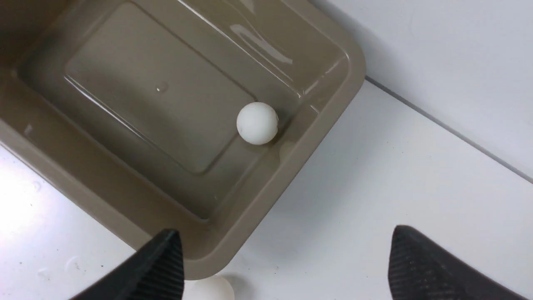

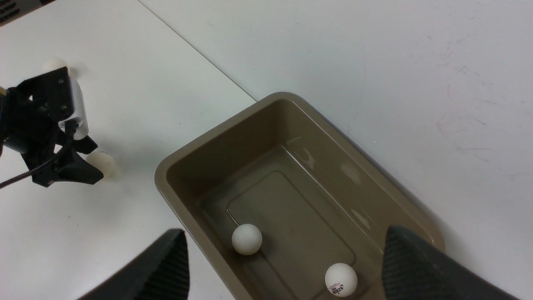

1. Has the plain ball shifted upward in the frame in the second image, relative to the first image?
No.
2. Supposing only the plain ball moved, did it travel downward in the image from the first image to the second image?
Yes.
